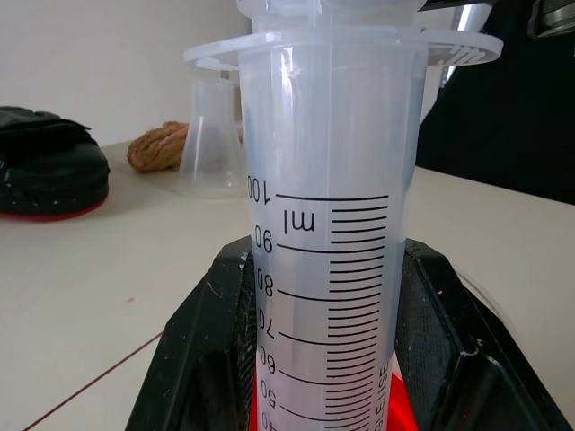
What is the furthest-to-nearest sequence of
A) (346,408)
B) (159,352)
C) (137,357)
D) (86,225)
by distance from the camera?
1. (86,225)
2. (137,357)
3. (346,408)
4. (159,352)

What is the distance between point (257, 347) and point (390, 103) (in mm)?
65

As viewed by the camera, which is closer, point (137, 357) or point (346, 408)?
point (346, 408)

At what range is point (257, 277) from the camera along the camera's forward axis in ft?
0.272

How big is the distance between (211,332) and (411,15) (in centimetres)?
7.1

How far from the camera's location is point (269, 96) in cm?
6.9

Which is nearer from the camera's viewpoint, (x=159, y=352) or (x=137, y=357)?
(x=159, y=352)

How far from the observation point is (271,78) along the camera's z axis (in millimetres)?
68

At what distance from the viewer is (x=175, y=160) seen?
1.539 feet

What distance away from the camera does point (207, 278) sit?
0.072m

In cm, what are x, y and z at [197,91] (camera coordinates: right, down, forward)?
(-9.8, -13.5, 37.9)

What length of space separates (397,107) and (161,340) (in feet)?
0.200

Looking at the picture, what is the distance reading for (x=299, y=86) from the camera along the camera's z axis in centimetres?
6.5

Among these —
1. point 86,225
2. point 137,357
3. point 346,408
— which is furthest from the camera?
point 86,225

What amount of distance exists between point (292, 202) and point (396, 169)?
0.022 metres

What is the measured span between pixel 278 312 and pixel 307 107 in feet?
0.145

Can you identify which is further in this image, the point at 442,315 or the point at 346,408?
the point at 346,408

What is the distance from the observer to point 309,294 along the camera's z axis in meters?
0.074

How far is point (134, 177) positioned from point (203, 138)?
0.117 m

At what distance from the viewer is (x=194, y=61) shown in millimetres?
80

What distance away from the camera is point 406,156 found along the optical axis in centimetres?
7.1

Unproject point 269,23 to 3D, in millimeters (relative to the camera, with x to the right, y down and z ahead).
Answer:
(-4, -40, 72)

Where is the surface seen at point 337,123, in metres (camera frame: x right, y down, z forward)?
(0.009, -0.017, 0.066)
